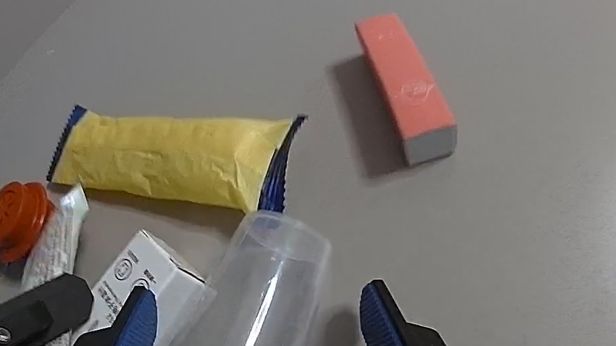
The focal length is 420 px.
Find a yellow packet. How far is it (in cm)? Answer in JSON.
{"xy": [220, 162], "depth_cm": 15.3}
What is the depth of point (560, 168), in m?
0.120
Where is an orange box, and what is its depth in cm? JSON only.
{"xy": [419, 110], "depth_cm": 13.4}
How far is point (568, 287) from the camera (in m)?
0.103
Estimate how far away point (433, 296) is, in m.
0.122
